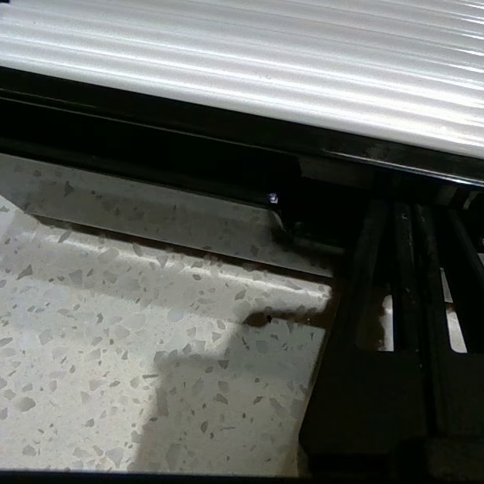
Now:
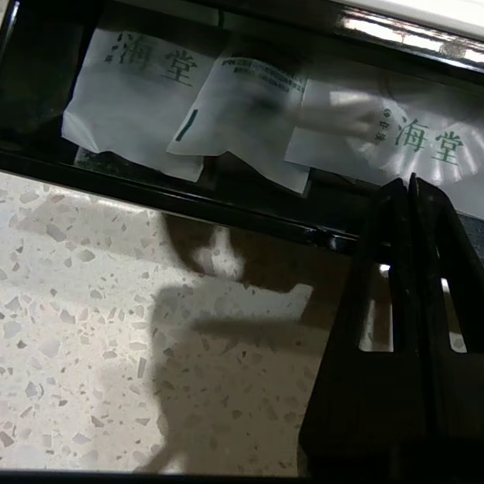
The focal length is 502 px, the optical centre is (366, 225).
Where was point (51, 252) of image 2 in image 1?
out of view
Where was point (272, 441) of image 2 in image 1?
out of view
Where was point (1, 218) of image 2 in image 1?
out of view
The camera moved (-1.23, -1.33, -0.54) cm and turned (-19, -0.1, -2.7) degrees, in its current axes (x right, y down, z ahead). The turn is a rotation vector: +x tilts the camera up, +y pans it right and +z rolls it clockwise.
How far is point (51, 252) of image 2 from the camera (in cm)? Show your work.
Match in image 1: out of view, so can't triangulate
Depth ≈ 15.6 cm
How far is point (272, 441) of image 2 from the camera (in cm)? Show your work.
Match in image 1: out of view, so can't triangulate
Depth ≈ 15.6 cm
